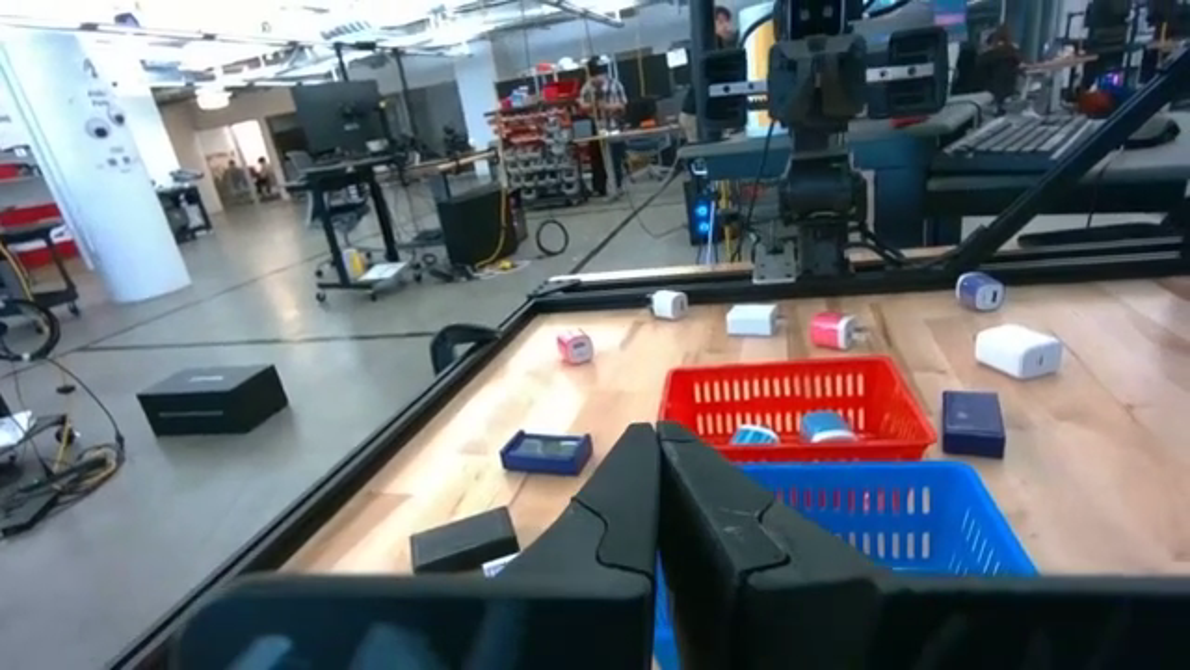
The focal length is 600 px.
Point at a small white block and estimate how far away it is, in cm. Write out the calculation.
Pixel: (750, 317)
Edge pixels: (727, 321), (774, 321)
Size in the image = 774 - 727 = 47 px
True size ≈ 4.7 cm
Distance from the camera = focal length * true size / size in the image = 600 * 4.7 / 47 = 60.0 cm
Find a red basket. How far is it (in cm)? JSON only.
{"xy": [720, 397], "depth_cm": 44.1}
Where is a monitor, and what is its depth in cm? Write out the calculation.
Pixel: (341, 118)
Edge pixels: (299, 124), (382, 115)
Size in the image = sqrt((382 - 299)^2 + (124 - 115)^2) = 83 px
True size ≈ 48.8 cm
Distance from the camera = focal length * true size / size in the image = 600 * 48.8 / 83 = 352.8 cm
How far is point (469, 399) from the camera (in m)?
0.586
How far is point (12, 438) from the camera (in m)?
2.501
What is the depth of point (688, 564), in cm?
8.0
